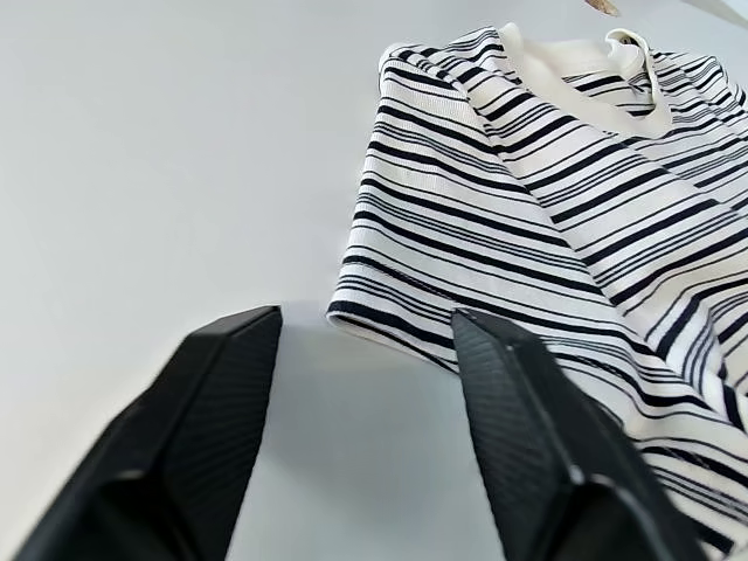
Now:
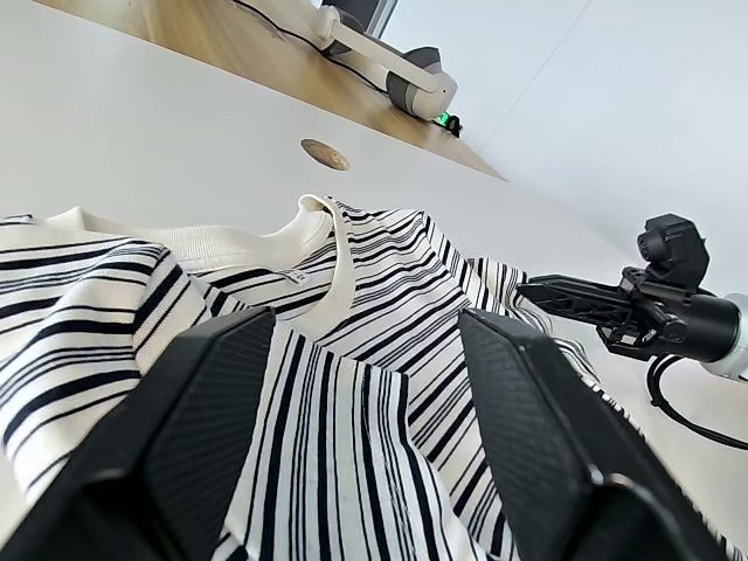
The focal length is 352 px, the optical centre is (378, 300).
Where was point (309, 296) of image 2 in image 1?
[639, 110]
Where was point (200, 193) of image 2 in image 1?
[538, 28]
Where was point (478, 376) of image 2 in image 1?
on the gripper
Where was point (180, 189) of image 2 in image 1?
[526, 25]
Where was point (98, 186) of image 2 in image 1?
[485, 21]
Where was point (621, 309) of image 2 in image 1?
out of view
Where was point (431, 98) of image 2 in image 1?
out of view
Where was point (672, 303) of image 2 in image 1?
out of view
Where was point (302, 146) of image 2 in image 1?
out of view
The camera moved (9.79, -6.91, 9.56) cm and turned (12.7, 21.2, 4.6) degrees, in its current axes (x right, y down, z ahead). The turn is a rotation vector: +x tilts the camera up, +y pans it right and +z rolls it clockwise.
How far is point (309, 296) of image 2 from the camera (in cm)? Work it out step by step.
Same point in image 1: (639, 110)
Lens distortion: small
Without the rotation = (639, 110) rotated by (-12.7, -21.2, -4.6) degrees = (453, 212)
Shift in x = 453 - 309 = 144 px
Pixels from centre = 453 - 378 = 75 px
Depth = (focal length * move right - pixels from centre * move ahead) / shift = (352 * 9.79 - 75 * 9.56) / 144 = (3446.08 - 717) / 144 = 2729.08 / 144 = 19.0 cm
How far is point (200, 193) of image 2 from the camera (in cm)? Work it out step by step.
Same point in image 1: (538, 28)
Lens distortion: small
Without the rotation = (538, 28) rotated by (-12.7, -21.2, -4.6) degrees = (373, 146)
Shift in x = 373 - 200 = 173 px
Pixels from centre = 373 - 378 = -5 px
Depth = (focal length * move right - pixels from centre * move ahead) / shift = (352 * 9.79 - (-5) * 9.56) / 173 = (3446.08 - (-47.8)) / 173 = 3493.88 / 173 = 20.2 cm
